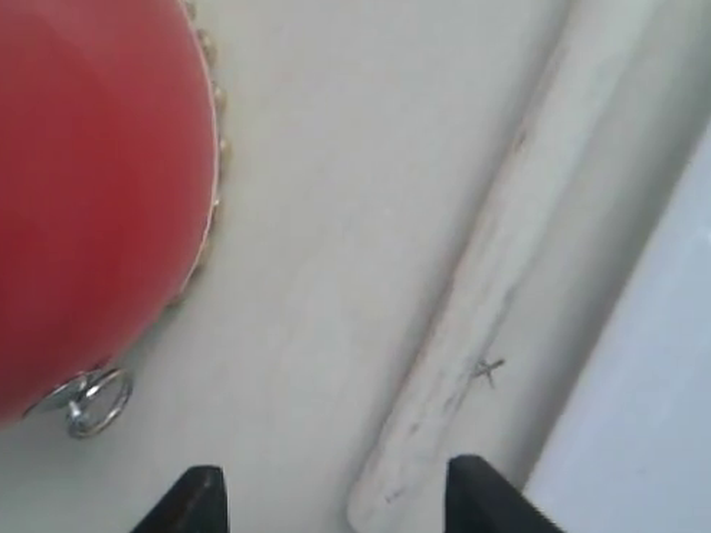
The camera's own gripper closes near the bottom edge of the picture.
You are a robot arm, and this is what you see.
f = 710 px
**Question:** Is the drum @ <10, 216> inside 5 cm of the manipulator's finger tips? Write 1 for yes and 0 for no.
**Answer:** 0

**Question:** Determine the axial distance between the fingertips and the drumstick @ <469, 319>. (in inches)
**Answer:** 2.0 in.

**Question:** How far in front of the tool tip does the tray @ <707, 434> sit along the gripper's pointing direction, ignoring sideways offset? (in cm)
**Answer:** 2.7 cm.

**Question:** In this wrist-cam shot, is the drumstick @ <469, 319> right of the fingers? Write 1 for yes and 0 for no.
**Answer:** 1

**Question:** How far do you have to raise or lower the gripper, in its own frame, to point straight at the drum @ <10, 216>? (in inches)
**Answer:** Up: 2.0 in.

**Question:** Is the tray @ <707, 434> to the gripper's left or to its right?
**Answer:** Right.

